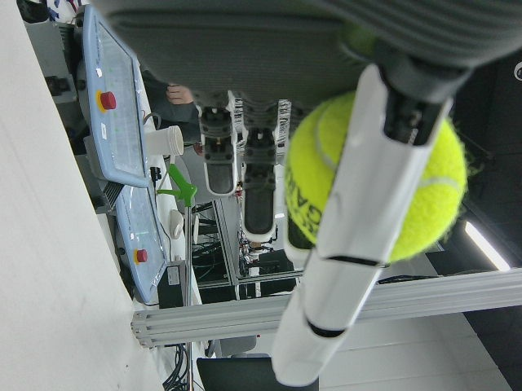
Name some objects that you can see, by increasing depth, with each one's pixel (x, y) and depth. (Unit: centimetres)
1. metal rod: [481, 291], 61.6 cm
2. white paper cup: [169, 141], 99.0 cm
3. metal rod: [188, 215], 115.6 cm
4. green plastic clamp: [187, 191], 118.0 cm

